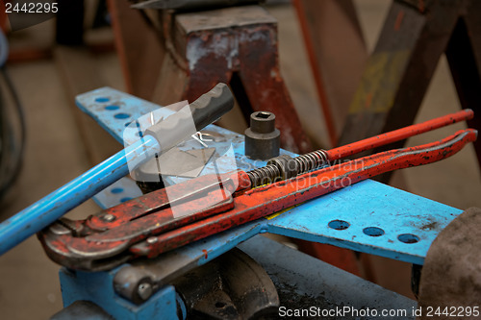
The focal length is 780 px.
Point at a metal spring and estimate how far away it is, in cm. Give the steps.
Pixel: (276, 173)
Edges: (250, 180), (326, 156)
Size in pixels = √((326 - 250)² + (180 - 156)²) = 80 px
Physical size ≈ 10.1 cm
Depth = focal length · physical size / size in pixels = 780 · 10.1 / 80 = 98.5 cm
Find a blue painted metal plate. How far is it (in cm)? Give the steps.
Pixel: (319, 214)
Edges: (77, 102), (429, 243)
Size in pixels = √((429 - 77)² + (243 - 102)²) = 379 px
Physical size ≈ 45.4 cm
Depth = focal length · physical size / size in pixels = 780 · 45.4 / 379 = 93.4 cm
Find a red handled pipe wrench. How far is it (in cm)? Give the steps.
Pixel: (234, 198)
Edges: (49, 252), (476, 133)
Size in pixels = √((476 - 49)² + (252 - 133)²) = 443 px
Physical size ≈ 51.3 cm
Depth = focal length · physical size / size in pixels = 780 · 51.3 / 443 = 90.3 cm
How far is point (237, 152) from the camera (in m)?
1.08
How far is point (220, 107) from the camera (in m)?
1.00
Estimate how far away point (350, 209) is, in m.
0.95
